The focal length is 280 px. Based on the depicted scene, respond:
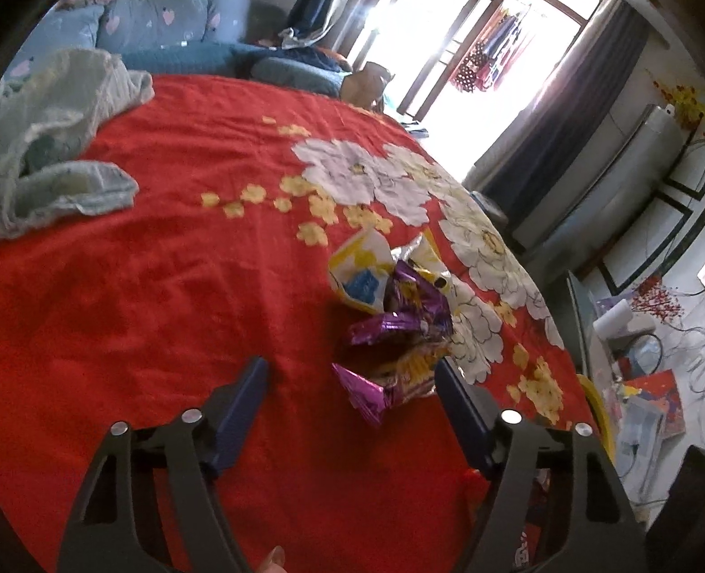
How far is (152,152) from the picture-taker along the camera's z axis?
0.545 ft

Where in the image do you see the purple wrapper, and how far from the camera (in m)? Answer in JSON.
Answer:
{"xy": [391, 382], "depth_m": 0.120}

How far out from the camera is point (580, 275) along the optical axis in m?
1.46

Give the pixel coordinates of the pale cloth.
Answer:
(54,144)

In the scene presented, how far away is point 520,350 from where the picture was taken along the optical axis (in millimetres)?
204

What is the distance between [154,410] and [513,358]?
24.8 centimetres

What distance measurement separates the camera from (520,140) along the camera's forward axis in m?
1.47

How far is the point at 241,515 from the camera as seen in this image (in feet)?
0.23

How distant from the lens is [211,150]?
0.20 metres

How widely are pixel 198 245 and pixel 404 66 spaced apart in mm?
2638

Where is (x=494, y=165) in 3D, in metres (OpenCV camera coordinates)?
(1.028, -0.881, 1.669)

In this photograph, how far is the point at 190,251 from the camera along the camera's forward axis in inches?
5.26

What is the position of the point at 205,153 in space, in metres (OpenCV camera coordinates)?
(-0.127, -0.115, 0.193)

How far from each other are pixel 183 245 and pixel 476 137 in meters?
2.73

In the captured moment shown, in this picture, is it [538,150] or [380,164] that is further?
[538,150]

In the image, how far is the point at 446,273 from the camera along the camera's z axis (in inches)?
7.57

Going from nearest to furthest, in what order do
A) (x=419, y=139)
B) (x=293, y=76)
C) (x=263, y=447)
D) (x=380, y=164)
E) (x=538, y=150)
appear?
1. (x=263, y=447)
2. (x=380, y=164)
3. (x=419, y=139)
4. (x=293, y=76)
5. (x=538, y=150)

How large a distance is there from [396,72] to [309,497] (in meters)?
2.75

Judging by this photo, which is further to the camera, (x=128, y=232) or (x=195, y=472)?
(x=128, y=232)

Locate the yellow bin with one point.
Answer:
[598,413]
